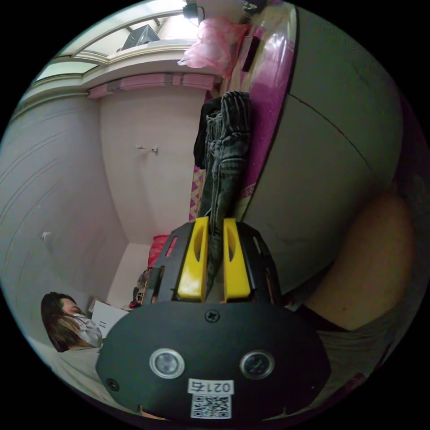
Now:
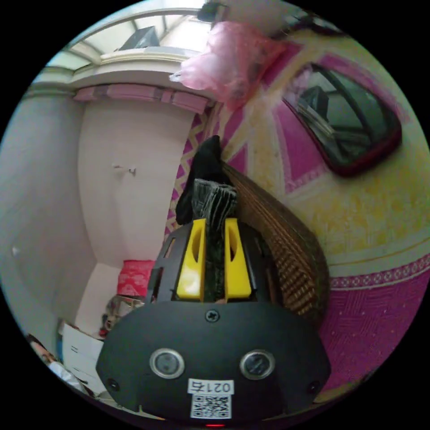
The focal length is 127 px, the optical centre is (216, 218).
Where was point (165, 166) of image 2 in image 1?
[184, 142]
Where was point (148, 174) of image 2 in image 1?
[170, 151]
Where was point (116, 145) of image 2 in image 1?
[136, 130]
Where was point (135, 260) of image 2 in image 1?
[164, 235]
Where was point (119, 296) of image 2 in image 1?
[150, 269]
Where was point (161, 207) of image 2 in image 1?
[185, 180]
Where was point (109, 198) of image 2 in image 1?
[136, 178]
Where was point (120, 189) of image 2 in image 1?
[145, 168]
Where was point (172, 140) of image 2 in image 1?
[188, 117]
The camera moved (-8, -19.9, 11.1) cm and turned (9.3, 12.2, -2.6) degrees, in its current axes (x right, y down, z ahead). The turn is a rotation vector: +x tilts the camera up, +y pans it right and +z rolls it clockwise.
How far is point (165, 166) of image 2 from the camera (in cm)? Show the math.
Match in image 1: (184, 142)
Lens distortion: too large to triangulate
Estimated depth ≈ 183.7 cm
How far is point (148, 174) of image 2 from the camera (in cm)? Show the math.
Match in image 1: (170, 151)
Lens distortion: too large to triangulate
Estimated depth ≈ 184.3 cm
